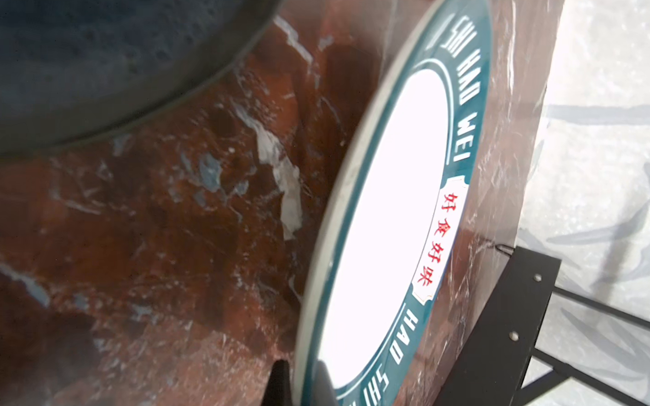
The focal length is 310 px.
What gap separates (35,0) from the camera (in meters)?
0.05

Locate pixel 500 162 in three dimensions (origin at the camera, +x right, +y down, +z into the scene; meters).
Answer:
(0.194, -0.042, 0.360)

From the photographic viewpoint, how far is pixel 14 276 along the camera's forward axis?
0.06 metres

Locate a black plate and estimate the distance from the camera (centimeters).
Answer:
(30,23), 4.9 centimeters

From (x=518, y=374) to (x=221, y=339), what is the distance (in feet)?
0.99

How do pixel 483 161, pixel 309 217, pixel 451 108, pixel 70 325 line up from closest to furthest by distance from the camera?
pixel 70 325
pixel 309 217
pixel 451 108
pixel 483 161

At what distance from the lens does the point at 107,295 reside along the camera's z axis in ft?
0.26

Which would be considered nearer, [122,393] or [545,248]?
[122,393]

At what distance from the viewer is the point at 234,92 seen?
0.302 feet

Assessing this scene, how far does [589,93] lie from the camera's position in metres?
0.45

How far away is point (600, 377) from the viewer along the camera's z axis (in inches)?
24.21

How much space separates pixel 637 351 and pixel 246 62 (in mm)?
763

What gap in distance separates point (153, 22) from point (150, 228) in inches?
1.92

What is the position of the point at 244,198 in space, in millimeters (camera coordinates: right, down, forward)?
(-28, -2, 105)

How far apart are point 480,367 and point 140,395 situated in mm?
312

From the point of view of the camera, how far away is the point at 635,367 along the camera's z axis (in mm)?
567

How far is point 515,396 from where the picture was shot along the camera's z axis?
28.9 centimetres

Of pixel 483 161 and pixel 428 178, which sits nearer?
pixel 428 178
